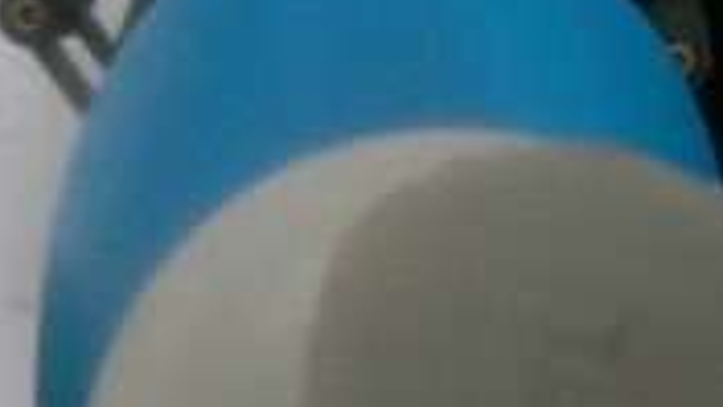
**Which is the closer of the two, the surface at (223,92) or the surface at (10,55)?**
Closer: the surface at (223,92)

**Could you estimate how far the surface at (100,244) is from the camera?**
About 7.7 centimetres.

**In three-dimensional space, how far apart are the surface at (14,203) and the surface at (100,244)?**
That's roughly 27.6 centimetres.

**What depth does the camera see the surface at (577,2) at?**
The depth is 8.2 centimetres.

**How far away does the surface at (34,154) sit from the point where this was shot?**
Estimated at 33.1 centimetres.

